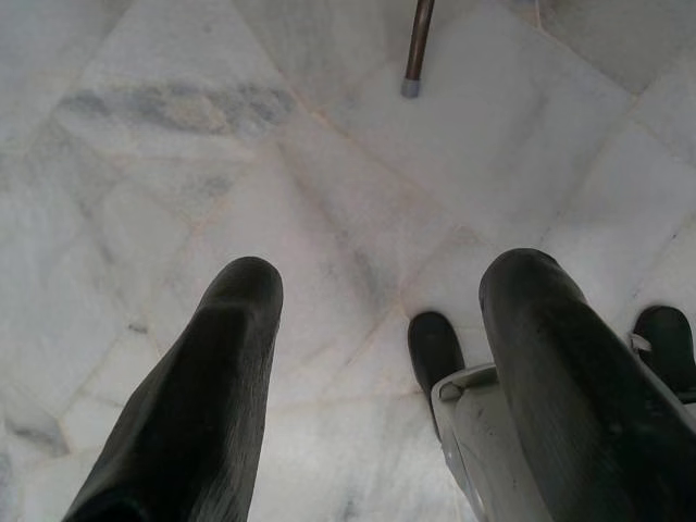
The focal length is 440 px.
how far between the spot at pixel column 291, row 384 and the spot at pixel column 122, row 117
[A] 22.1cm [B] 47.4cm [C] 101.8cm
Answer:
[B]
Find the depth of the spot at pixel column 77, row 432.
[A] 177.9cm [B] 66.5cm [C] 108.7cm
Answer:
[B]
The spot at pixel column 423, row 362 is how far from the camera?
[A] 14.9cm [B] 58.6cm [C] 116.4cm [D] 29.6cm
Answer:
[B]
